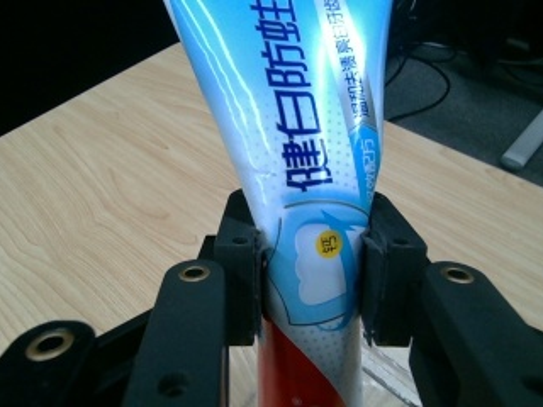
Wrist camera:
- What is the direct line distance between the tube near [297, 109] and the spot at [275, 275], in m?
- about 0.039 metres
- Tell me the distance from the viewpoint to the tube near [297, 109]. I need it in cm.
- about 8.5 centimetres
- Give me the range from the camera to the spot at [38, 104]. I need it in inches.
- about 23.6 inches
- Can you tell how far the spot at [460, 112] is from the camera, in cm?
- about 137.7 centimetres
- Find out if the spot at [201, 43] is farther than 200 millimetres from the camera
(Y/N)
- N
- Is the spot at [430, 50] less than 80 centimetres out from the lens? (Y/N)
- N
